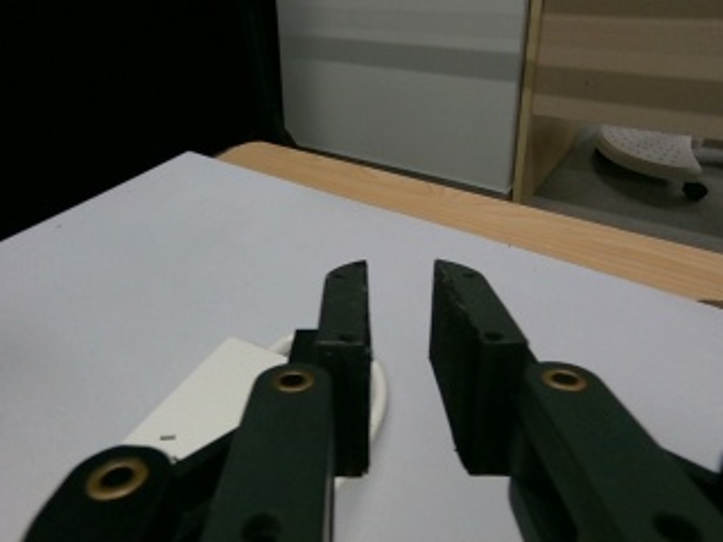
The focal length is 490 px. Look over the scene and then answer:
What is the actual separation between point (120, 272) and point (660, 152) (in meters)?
1.69

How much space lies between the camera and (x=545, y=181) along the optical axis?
5.439ft

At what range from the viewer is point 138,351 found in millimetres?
323

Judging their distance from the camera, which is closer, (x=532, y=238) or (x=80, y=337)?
(x=80, y=337)

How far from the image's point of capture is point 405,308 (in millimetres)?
336

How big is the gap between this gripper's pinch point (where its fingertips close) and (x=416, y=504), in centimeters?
15.4

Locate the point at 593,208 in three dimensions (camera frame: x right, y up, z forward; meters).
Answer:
(0.707, 0.190, 1.499)

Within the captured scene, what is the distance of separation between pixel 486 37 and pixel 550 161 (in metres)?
0.53

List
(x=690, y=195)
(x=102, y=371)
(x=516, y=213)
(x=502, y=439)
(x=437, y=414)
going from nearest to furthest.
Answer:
1. (x=502, y=439)
2. (x=437, y=414)
3. (x=102, y=371)
4. (x=516, y=213)
5. (x=690, y=195)

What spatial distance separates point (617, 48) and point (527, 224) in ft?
3.32

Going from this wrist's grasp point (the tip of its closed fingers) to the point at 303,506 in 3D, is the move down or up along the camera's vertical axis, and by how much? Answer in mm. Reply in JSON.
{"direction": "down", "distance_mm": 17}

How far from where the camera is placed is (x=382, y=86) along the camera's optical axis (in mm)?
1512

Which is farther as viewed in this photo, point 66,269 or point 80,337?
point 66,269

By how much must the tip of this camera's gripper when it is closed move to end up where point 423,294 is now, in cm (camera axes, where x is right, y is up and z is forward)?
(3.5, -1.0, 23.1)

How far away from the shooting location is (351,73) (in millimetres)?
1546

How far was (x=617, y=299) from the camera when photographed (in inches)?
12.82

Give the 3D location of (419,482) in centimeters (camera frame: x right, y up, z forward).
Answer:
(2.8, -10.1, 23.5)

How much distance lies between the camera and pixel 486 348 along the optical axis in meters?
0.07

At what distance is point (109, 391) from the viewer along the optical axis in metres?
0.30

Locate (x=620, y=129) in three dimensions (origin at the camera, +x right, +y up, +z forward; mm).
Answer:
(898, 491, 1700)

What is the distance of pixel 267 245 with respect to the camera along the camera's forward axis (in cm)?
41.1

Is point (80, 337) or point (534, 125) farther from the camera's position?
point (534, 125)

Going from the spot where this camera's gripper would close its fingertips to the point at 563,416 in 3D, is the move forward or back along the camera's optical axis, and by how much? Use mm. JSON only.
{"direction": "back", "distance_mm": 52}

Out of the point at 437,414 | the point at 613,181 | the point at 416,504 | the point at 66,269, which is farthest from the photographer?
the point at 613,181

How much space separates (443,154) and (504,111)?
230 millimetres

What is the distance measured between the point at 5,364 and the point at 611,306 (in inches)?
15.82

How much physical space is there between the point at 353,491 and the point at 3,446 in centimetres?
19.9
